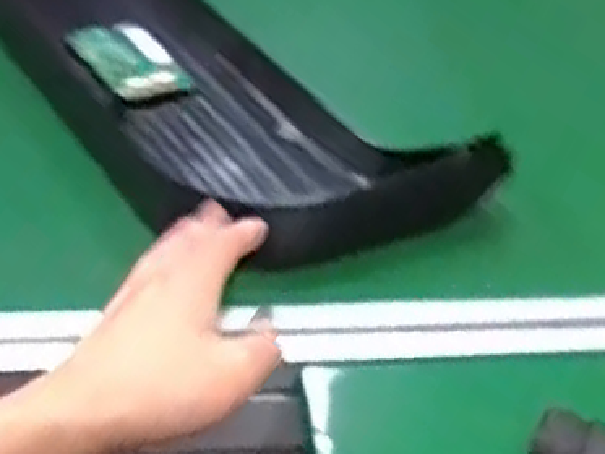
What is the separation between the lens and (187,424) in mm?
470

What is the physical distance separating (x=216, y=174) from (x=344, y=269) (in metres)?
0.125

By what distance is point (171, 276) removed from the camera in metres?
0.510

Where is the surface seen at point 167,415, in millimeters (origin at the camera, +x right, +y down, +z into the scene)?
(-51, 71, 463)

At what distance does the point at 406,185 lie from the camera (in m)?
0.641

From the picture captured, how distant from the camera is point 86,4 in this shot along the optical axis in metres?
0.872

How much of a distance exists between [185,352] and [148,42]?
1.229 ft

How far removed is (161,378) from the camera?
462mm

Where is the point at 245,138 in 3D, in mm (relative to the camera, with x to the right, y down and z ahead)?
(-36, -55, 768)

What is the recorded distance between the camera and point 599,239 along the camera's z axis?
879 millimetres

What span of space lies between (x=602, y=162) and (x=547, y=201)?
81 millimetres

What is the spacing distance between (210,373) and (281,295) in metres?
0.147

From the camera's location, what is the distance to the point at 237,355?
1.579 feet

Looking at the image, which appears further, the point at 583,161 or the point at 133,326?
the point at 583,161

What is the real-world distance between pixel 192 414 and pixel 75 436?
49 mm

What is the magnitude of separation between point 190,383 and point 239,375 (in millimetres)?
24

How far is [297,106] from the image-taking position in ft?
2.731

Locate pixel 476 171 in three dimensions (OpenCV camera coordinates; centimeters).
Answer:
(9.3, -3.0, 66.4)

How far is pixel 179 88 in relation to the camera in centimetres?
77.6
